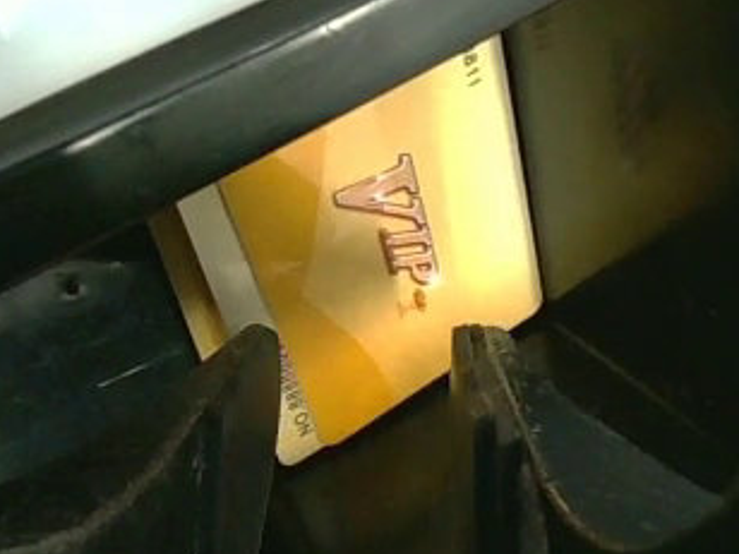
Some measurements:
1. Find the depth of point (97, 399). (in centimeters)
16.8 cm
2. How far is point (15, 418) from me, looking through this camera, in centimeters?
16.1 cm
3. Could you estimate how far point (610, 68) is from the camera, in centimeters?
13.8 cm
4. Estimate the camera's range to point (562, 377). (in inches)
7.2 in
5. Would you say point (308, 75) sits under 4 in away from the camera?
yes
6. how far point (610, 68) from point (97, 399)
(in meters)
0.103 m
